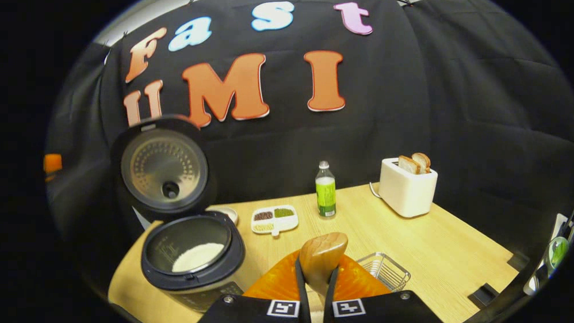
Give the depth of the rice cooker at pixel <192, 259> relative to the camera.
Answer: ~13.5 inches
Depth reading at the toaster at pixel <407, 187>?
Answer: ~17.6 inches
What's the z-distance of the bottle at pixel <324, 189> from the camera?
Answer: ~21.7 inches
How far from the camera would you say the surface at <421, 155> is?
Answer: ~18.4 inches
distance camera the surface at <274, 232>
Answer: ~20.9 inches
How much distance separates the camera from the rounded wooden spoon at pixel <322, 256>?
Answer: ~3.7 inches
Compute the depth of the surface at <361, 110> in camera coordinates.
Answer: ~28.9 inches
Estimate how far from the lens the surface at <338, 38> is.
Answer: ~24.6 inches
